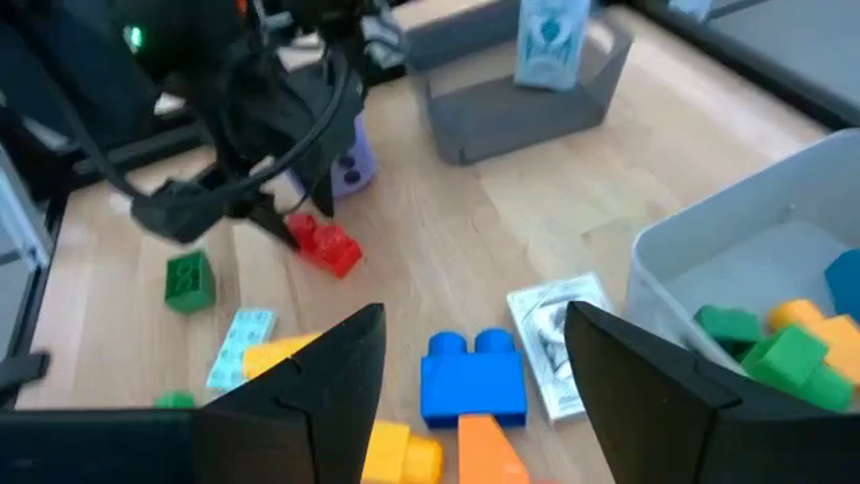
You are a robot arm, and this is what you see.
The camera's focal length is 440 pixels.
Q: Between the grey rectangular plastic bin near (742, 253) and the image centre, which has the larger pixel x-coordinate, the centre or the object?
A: The object.
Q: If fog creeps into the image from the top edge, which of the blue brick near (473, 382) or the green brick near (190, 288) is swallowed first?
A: The green brick.
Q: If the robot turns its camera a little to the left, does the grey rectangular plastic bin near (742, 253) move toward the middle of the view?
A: No.
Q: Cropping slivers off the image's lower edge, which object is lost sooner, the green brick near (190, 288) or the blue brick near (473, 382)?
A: The blue brick.
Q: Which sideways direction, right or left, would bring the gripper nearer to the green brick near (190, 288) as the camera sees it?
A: Left.
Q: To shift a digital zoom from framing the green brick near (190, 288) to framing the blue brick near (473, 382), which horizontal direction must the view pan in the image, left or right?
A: Right.
